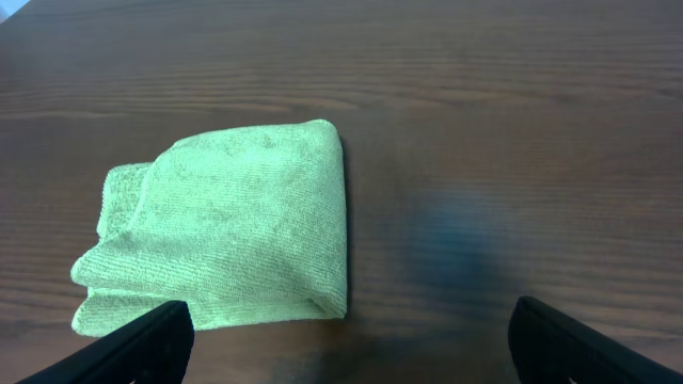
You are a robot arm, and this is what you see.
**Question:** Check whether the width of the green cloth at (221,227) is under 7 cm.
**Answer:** No.

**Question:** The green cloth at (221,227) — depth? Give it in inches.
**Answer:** 7.5 in.

